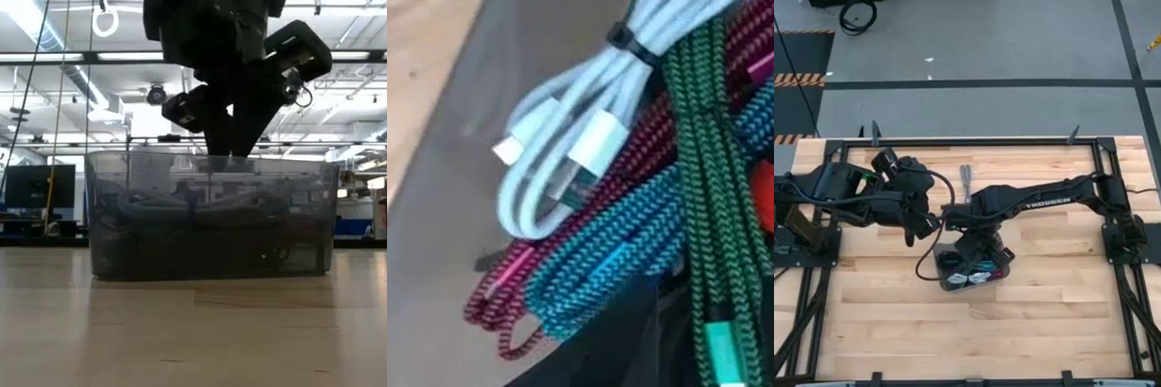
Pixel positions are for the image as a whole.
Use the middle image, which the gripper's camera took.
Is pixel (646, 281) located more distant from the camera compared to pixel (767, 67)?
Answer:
No
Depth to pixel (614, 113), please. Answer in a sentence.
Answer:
The scene depth at pixel (614, 113) is 0.148 m.
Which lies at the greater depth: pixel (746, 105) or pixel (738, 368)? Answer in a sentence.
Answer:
From the camera's viewpoint, the farther of pixel (746, 105) and pixel (738, 368) is pixel (746, 105).
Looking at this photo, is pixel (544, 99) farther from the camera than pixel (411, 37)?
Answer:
No
